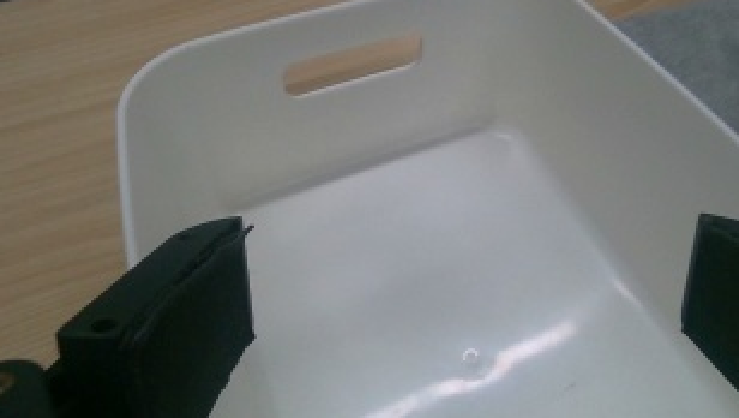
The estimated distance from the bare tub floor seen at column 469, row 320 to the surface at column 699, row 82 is 0.21m.
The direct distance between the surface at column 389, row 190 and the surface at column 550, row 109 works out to 0.10m.
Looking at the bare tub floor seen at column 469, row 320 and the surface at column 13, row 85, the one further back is the surface at column 13, row 85.
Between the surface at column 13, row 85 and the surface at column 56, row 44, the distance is 0.04m.
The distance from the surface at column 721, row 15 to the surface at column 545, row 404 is 0.27m.
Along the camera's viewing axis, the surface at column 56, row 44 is 0.37m out.
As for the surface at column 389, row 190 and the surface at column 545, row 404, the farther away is the surface at column 389, row 190.
